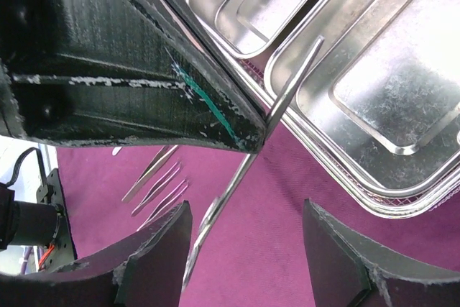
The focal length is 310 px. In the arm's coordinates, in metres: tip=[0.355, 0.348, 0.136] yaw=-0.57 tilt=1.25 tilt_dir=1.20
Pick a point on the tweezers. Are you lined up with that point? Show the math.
Tweezers: at (283, 100)
Where the gripper would land if lowered straight down: (326, 233)
Offset right in the image ≈ 0.036 m (measured parallel to the ground, though from here the point appears left of the landing spot)
Offset up in the image ≈ 0.033 m
Image right, in the arm's axes = (cos(yaw), sin(yaw)) = (cos(-0.57), sin(-0.57)) = (0.842, -0.540)
Image up, in the arm's axes = (-sin(yaw), cos(yaw)) = (0.540, 0.842)
Move = offset right * image right + offset up * image up = 0.036 * (0.842, -0.540) + 0.033 * (0.540, 0.842) = (0.048, 0.008) m
New position = tip + move = (0.355, 0.348) + (0.048, 0.008) = (0.403, 0.356) m
Distance to move = sqrt(0.048^2 + 0.008^2) = 0.049 m
Lined up (within 0.02 m)? 0.049 >= 0.02, so no
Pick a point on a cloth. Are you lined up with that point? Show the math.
Cloth: at (247, 302)
Where the gripper would land if lowered straight down: (326, 233)
Offset right in the image ≈ -0.077 m
Offset up in the image ≈ -0.055 m
Image right, in the arm's axes = (cos(yaw), sin(yaw)) = (cos(-0.57), sin(-0.57)) = (0.842, -0.540)
Image up, in the arm's axes = (-sin(yaw), cos(yaw)) = (0.540, 0.842)
Move = offset right * image right + offset up * image up = -0.077 * (0.842, -0.540) + (-0.055) * (0.540, 0.842) = (-0.095, -0.005) m
New position = tip + move = (0.355, 0.348) + (-0.095, -0.005) = (0.260, 0.343) m
Distance to move = sqrt((-0.095)^2 + (-0.005)^2) = 0.095 m
Lined up (within 0.02 m)? 0.095 >= 0.02, so no
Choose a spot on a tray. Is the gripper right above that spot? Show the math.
Tray: at (245, 23)
Where the gripper would land if lowered straight down: (326, 233)
Offset right in the image ≈ -0.073 m
Offset up in the image ≈ 0.237 m
Image right, in the arm's axes = (cos(yaw), sin(yaw)) = (cos(-0.57), sin(-0.57)) = (0.842, -0.540)
Image up, in the arm's axes = (-sin(yaw), cos(yaw)) = (0.540, 0.842)
Move = offset right * image right + offset up * image up = -0.073 * (0.842, -0.540) + 0.237 * (0.540, 0.842) = (0.067, 0.239) m
New position = tip + move = (0.355, 0.348) + (0.067, 0.239) = (0.422, 0.587) m
Distance to move = sqrt(0.067^2 + 0.239^2) = 0.248 m
Lined up (within 0.02 m)? 0.248 >= 0.02, so no
